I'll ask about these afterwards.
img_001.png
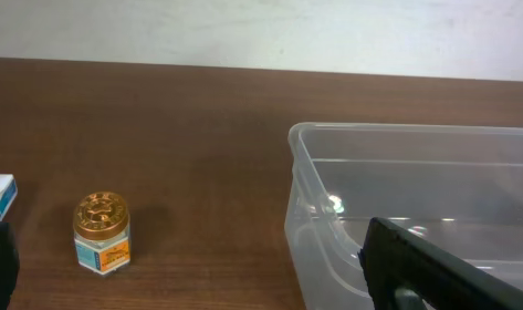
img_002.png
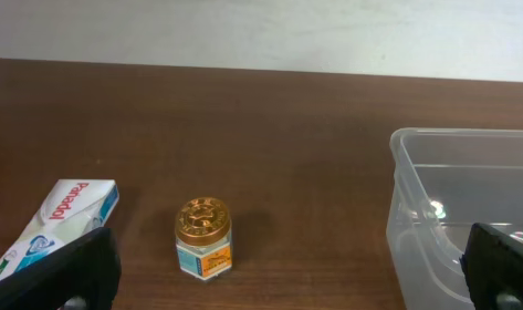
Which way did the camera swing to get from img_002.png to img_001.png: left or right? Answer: right
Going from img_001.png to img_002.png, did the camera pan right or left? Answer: left
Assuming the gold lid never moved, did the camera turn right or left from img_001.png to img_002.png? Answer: left
